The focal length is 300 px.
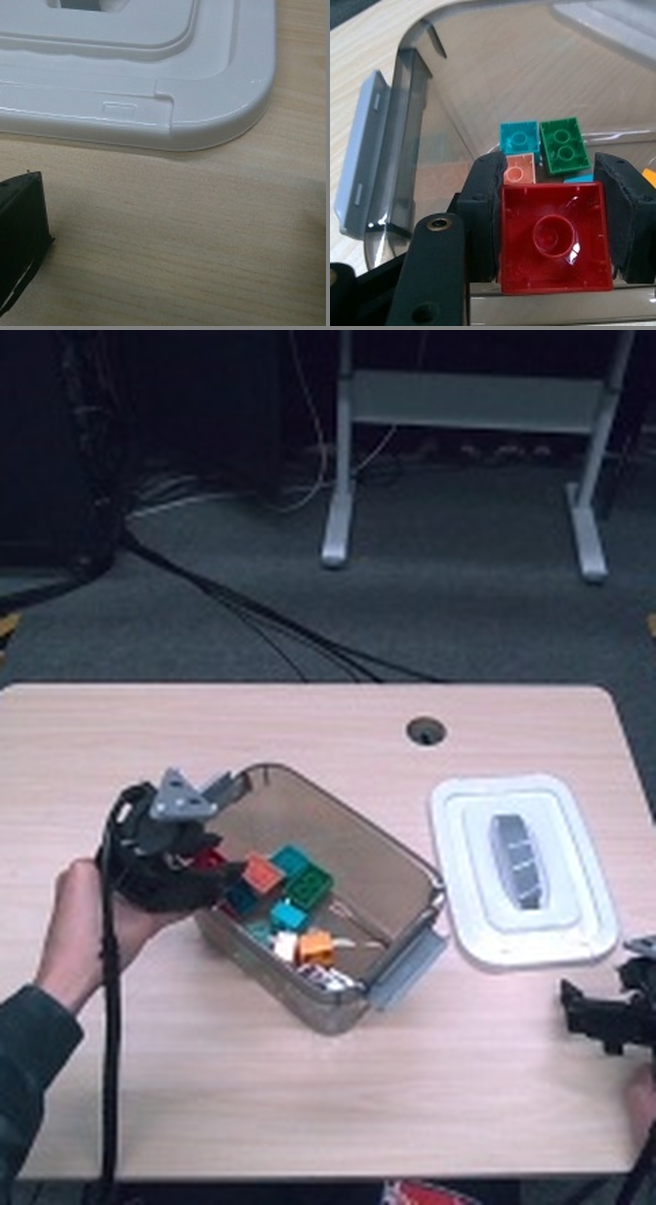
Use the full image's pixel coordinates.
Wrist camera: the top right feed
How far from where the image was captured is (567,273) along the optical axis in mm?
86

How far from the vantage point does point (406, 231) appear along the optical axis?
0.411ft

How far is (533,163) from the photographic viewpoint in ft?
0.761

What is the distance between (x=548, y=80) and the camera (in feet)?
0.986

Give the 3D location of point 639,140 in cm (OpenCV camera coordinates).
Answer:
(13.1, -2.0, 25.1)

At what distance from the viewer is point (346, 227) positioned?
0.130 m

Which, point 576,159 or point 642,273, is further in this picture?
point 576,159

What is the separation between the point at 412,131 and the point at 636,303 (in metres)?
0.187

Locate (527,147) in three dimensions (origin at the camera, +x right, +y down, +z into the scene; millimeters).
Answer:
(29, -13, 245)

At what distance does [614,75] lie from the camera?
0.291 m

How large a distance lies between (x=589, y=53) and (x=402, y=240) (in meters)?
0.279

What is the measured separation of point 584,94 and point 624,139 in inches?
2.47

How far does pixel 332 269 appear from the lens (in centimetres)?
6.3

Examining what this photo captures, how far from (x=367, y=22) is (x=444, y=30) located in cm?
26.9

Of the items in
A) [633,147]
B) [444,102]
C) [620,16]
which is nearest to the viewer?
[444,102]

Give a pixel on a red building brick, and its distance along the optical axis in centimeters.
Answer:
(556, 238), 9.0 centimeters

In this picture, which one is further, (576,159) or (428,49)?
(576,159)

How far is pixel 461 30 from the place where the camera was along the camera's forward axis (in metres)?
0.176
